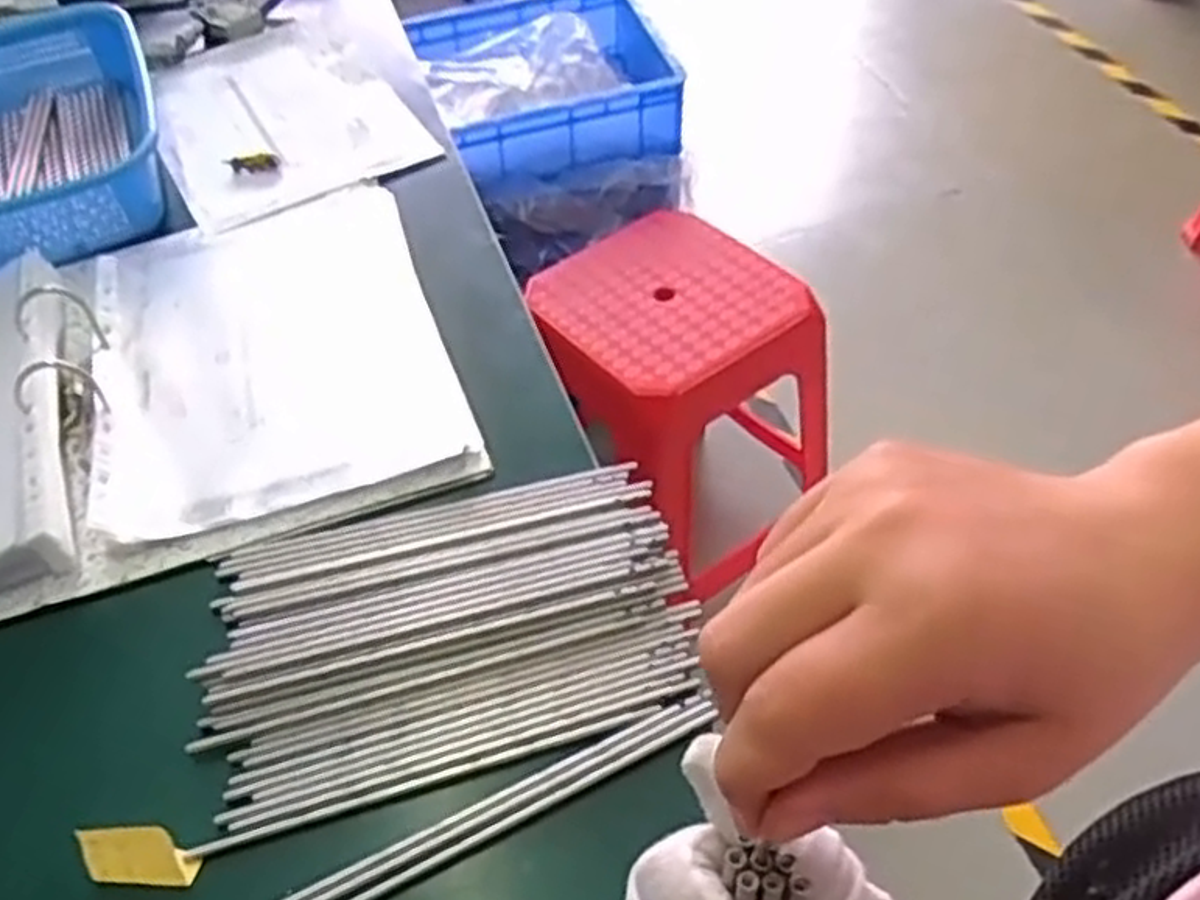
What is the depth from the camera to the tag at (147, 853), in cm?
54.0
